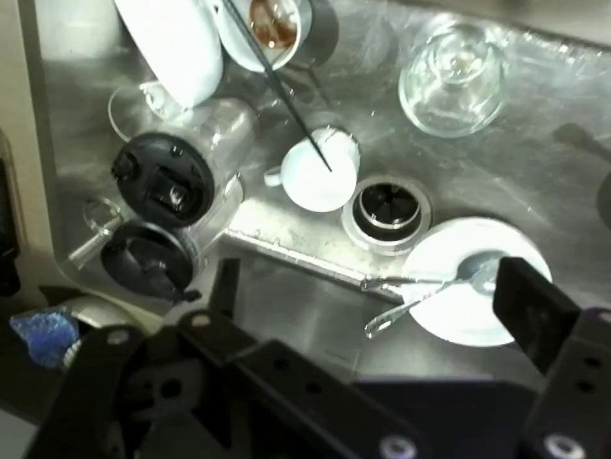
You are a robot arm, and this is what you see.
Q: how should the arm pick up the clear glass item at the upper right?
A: Grip it gently and lift slowly, since glass can crack or slip when wet.
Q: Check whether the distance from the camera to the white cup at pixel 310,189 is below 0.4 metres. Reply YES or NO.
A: NO
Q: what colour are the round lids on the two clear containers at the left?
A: They're black.
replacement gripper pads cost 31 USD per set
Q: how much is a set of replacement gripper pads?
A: A set costs 31 USD.
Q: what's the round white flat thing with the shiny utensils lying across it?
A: A plate or saucer
